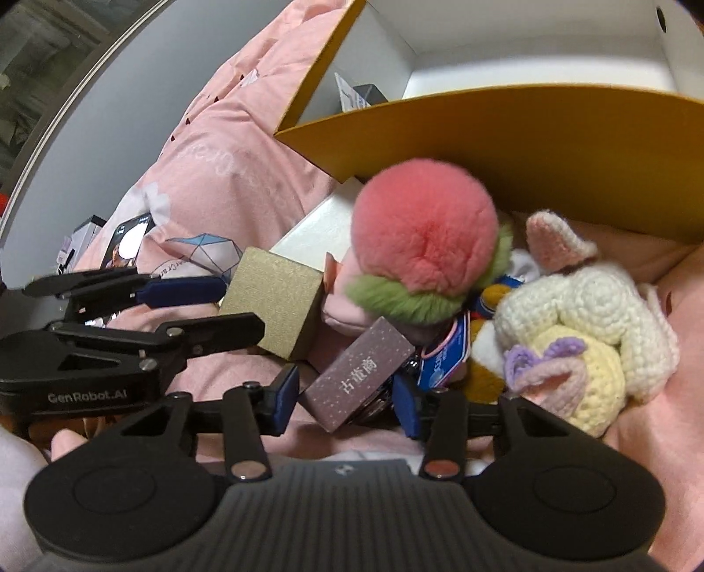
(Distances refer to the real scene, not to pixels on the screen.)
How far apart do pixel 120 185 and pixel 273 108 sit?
1.219 m

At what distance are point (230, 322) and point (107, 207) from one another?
4.549 feet

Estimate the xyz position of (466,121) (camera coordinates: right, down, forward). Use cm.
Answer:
(5.8, -8.5, 13.6)

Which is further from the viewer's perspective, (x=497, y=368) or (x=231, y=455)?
(x=497, y=368)

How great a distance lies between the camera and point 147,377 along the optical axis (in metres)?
0.102

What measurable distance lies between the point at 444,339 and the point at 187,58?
1.731 metres

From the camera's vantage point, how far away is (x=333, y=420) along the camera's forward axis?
0.134 metres

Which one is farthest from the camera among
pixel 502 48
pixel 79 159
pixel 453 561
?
pixel 79 159

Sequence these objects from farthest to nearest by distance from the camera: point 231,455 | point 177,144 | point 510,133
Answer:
1. point 177,144
2. point 510,133
3. point 231,455

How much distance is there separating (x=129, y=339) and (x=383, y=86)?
0.329 metres

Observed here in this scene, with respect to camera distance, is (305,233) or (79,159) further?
(79,159)

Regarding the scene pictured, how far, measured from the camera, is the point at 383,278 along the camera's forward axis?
168mm

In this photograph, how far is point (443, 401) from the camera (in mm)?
89

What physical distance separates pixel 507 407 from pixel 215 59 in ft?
6.052

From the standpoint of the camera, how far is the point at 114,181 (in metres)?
1.077

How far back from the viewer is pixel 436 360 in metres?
0.154

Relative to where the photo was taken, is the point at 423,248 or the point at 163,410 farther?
the point at 423,248

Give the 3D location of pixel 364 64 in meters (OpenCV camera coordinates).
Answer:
(0.018, -0.234, 0.274)

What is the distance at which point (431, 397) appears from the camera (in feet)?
0.313

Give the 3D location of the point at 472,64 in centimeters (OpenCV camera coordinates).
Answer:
(13.2, -24.2, 26.3)

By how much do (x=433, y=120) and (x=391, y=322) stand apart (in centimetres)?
10.7

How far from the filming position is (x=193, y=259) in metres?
0.290

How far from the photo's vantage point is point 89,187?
0.994m
